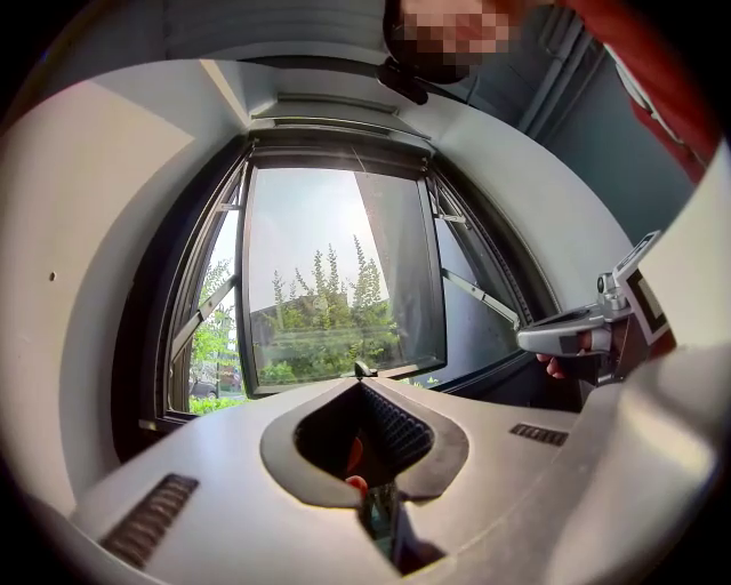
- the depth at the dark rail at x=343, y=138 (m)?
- 0.478 m
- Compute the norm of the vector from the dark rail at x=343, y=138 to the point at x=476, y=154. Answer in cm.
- 45.7 cm
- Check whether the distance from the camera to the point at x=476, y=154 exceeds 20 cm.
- Yes
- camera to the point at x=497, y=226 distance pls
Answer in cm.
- 38.8 cm
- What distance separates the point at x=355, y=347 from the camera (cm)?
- 55.9 cm
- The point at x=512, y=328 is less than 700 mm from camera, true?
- Yes
